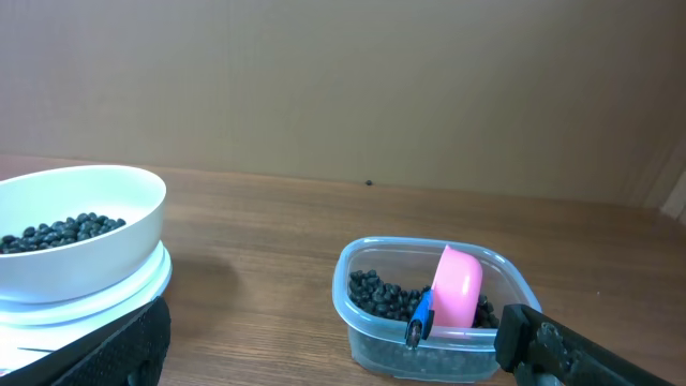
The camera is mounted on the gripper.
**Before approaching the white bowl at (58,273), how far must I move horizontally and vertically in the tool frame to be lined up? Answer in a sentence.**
In the end effector's frame, pointing the fingers straight at the white bowl at (58,273) calls for a shift of 20.9cm left and 8.9cm down.

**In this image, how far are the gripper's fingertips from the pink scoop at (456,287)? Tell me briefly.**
My estimate: 20.6cm.

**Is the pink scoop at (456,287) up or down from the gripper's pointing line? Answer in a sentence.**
To aim directly at the pink scoop at (456,287), the end effector must shift, in its own frame, down.

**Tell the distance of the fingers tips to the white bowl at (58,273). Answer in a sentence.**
The fingertips are 26.3cm from the white bowl at (58,273).

